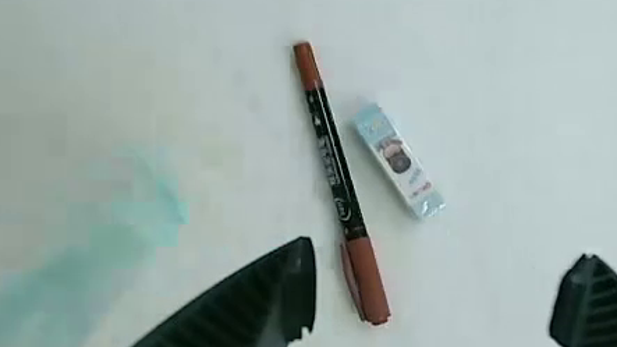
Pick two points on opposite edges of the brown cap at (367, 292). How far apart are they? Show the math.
Real size ≈ 3.8 cm
Endpoints: (353, 241), (376, 324)
Size in the image = √((376 - 353)² + (324 - 241)²) = 86 px
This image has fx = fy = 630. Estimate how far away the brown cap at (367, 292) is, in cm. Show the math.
Depth = focal length · real size / size in the image = 630 · 3.8 / 86 = 27.8 cm
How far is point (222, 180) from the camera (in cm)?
28.9
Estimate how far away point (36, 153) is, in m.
0.28
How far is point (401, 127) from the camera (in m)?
0.29
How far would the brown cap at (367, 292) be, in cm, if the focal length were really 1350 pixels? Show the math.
Depth = focal length · real size / size in the image = 1350 · 3.8 / 86 = 59.7 cm
